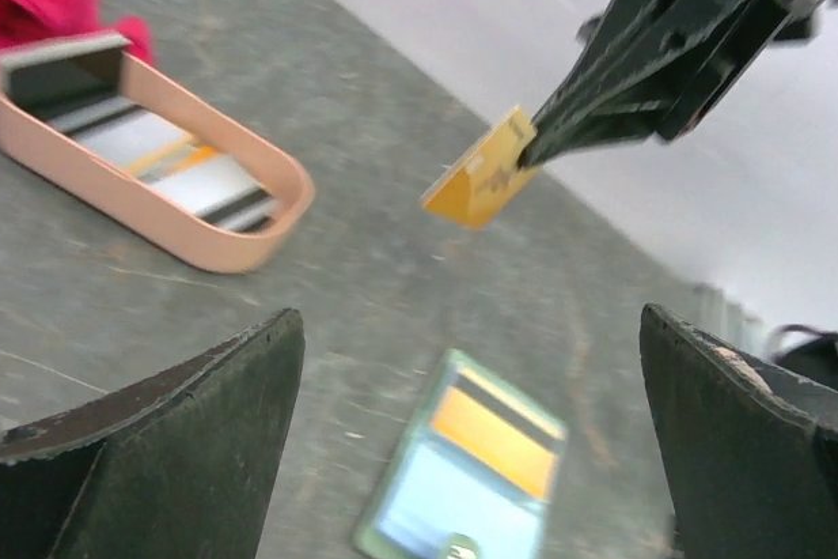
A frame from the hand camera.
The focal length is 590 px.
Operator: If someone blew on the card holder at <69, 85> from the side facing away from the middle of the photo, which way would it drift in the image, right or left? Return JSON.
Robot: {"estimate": "right"}
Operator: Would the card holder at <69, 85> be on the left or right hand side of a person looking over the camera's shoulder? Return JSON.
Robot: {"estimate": "left"}
